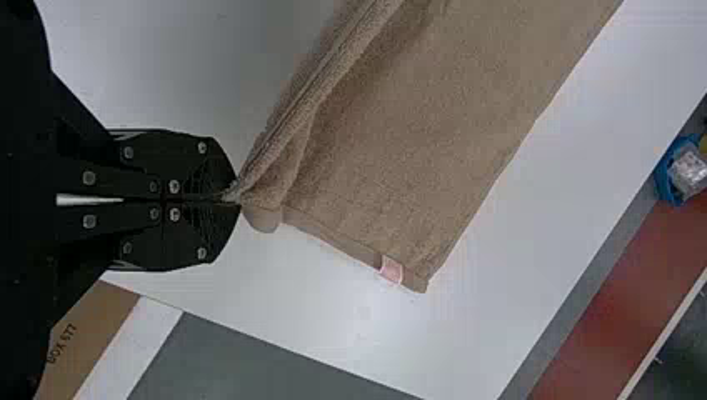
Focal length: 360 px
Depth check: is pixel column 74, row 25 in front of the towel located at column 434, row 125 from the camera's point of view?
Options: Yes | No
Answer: Yes
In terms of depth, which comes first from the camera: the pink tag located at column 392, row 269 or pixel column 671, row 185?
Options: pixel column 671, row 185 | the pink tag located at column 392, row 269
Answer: the pink tag located at column 392, row 269
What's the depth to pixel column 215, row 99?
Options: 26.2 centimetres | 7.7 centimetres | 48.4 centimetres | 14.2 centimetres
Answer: 26.2 centimetres
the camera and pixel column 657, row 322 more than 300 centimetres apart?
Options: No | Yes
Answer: No
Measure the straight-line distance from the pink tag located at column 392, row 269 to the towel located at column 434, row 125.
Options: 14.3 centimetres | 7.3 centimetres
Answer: 14.3 centimetres
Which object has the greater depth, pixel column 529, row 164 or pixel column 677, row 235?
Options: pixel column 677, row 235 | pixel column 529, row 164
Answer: pixel column 677, row 235
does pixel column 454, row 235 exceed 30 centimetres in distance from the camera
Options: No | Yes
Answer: Yes
